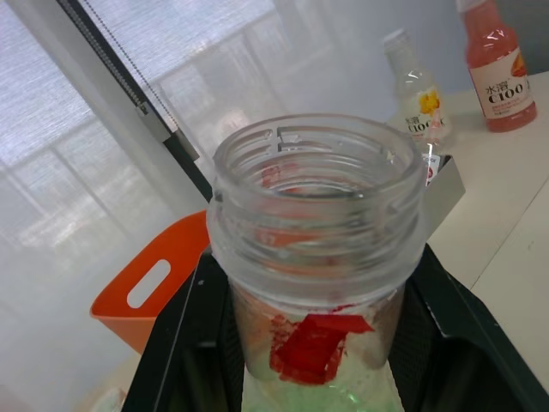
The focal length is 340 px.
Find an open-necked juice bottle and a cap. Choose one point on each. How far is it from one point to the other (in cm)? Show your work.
Open-necked juice bottle: at (494, 57), depth ≈ 44.2 cm
Cap: at (399, 39), depth ≈ 47.8 cm
Offset across the image ≈ 12.1 cm
Depth offset = 47.8 - 44.2 = 3.6 cm
Total distance = sqrt(offset across the image^2 + depth offset^2) = sqrt(12.1^2 + 3.6^2) = 12.6 cm
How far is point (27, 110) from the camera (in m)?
0.564
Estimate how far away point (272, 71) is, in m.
0.779
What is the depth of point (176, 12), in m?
0.663
